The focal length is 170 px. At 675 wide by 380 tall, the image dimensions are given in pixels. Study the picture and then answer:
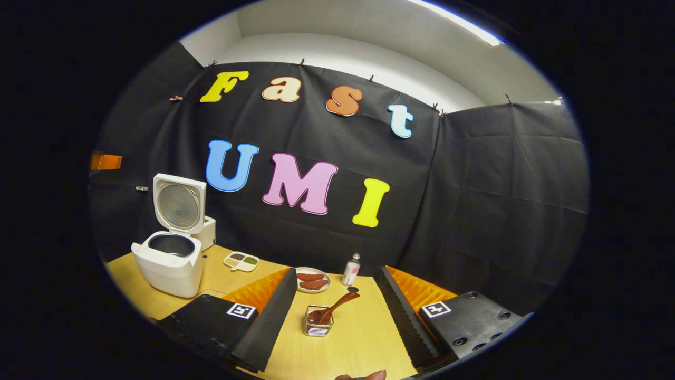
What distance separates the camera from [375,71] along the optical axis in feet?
3.416

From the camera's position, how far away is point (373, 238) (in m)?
0.956

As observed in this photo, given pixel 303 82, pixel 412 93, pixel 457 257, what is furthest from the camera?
pixel 412 93

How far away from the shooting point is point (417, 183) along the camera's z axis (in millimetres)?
1020

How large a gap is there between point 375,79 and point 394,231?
1.299 meters

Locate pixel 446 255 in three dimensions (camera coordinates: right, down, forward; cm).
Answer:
(59.7, 38.4, 73.0)

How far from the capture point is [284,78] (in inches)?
32.53

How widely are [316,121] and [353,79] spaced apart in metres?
0.513

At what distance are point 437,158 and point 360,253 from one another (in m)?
0.902

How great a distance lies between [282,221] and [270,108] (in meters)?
0.752

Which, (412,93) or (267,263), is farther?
(412,93)

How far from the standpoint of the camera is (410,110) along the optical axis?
102.5 cm

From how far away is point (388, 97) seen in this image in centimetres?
99.1

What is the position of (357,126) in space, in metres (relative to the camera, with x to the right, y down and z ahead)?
(0.120, -0.455, 0.938)

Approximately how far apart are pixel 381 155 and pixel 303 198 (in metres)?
0.532

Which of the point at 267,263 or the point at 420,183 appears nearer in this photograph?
the point at 267,263

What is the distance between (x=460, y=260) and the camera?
0.638 meters

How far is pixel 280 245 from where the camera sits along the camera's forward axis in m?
0.872

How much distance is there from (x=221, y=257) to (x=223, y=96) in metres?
1.096

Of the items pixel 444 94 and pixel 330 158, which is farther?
pixel 444 94

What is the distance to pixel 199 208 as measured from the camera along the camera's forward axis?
0.463 metres

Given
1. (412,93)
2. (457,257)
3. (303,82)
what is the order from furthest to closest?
1. (412,93)
2. (303,82)
3. (457,257)

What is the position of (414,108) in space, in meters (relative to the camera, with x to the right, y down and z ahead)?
(0.581, -0.735, 1.035)
